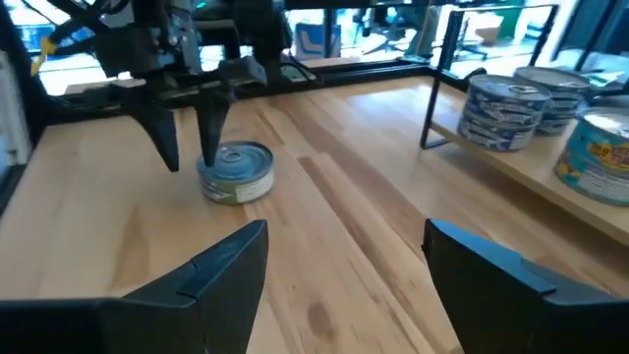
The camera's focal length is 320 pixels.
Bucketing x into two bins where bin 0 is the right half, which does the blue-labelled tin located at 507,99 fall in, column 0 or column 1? column 0
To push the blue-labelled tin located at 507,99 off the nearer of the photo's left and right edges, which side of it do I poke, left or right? left
